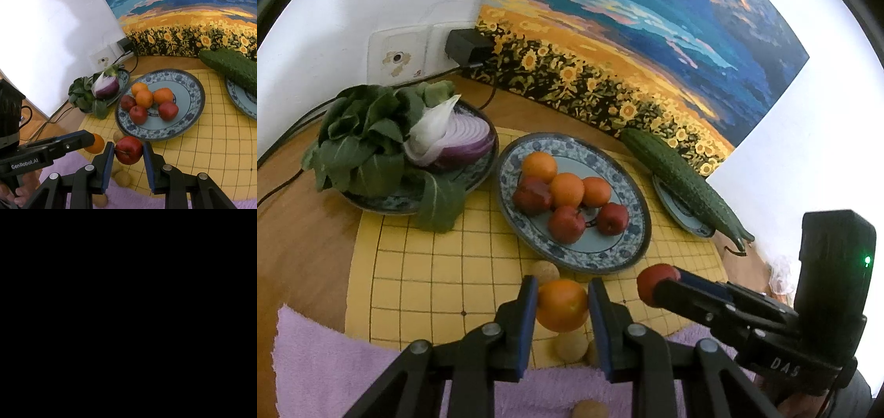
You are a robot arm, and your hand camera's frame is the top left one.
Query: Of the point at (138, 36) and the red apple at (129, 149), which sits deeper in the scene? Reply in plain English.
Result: My answer is the point at (138, 36).
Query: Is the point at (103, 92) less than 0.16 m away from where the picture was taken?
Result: no
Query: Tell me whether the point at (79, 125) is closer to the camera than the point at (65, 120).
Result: yes
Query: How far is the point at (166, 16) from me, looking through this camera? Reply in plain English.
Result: Approximately 0.24 m.
